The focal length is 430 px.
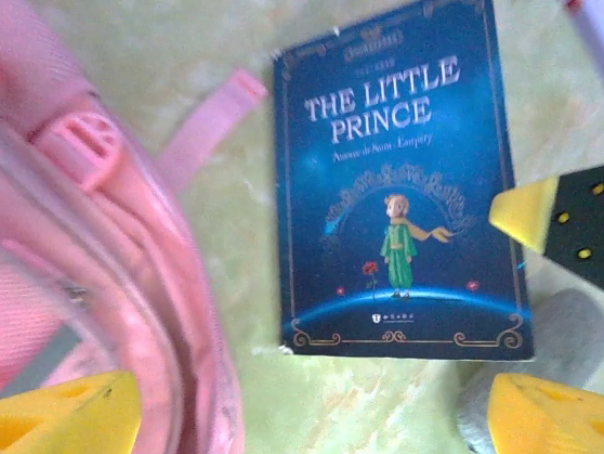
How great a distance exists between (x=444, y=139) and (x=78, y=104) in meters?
0.19

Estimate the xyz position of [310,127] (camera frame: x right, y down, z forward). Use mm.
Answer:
(5, -66, 284)

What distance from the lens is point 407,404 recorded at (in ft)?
0.98

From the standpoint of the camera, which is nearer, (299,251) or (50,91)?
(50,91)

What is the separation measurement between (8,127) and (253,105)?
0.15 meters

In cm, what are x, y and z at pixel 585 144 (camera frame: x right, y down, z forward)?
(28.1, -8.2, 41.5)

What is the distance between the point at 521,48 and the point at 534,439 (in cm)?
43.2

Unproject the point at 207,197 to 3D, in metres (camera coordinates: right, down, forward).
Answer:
(-0.062, -0.019, 0.281)

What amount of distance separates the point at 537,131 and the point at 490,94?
21.2 centimetres

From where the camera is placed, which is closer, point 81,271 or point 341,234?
point 81,271

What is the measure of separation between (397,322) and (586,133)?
329mm

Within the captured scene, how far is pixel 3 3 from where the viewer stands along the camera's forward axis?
205 millimetres

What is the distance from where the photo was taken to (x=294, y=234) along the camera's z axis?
0.917 feet

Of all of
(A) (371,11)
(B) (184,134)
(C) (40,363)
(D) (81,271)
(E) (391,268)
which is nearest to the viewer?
(C) (40,363)

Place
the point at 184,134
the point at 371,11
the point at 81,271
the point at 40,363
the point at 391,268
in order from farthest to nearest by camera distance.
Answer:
1. the point at 371,11
2. the point at 184,134
3. the point at 391,268
4. the point at 81,271
5. the point at 40,363

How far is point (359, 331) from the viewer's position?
0.25 metres

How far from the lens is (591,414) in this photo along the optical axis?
0.07m

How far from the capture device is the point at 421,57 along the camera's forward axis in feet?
0.81

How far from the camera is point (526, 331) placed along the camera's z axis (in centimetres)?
20.2

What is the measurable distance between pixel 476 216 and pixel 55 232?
207 mm

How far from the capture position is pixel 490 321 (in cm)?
21.1

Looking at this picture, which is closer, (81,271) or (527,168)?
(81,271)

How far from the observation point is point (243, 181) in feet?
0.96
